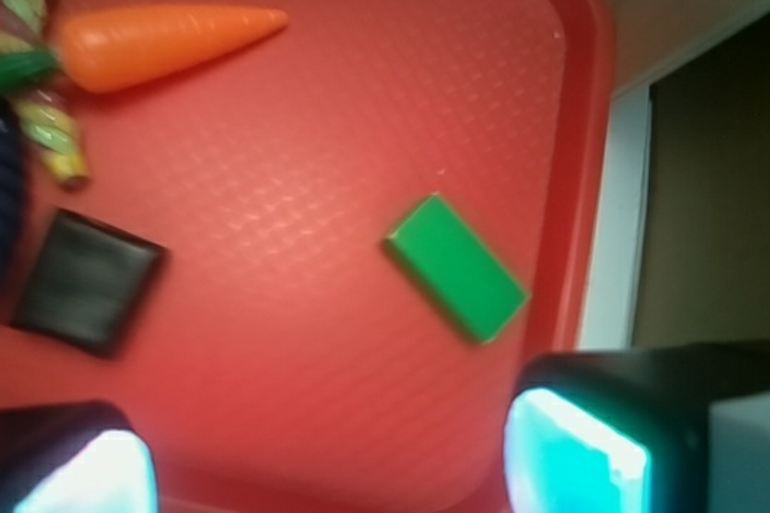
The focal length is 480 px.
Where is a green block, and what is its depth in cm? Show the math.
Position in the image: (436, 246)
Edge pixels: (409, 217), (508, 322)
Size in the image = √((508 - 409)² + (322 - 217)²) = 144 px
Real size ≈ 6.6 cm
Depth = focal length × real size / size in the image = 480 × 6.6 / 144 = 22.0 cm
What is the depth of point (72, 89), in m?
0.21
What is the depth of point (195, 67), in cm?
22.2
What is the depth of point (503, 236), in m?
0.23
